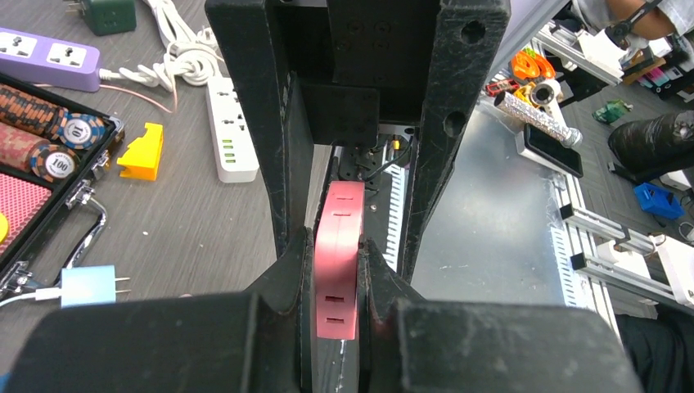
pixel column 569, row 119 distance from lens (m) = 2.86
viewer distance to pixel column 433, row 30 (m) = 0.13
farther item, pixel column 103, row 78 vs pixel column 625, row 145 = pixel column 625, row 145
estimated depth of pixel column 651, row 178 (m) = 2.74
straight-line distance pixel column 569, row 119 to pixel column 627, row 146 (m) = 0.48
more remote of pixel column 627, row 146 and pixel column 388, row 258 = pixel column 627, row 146
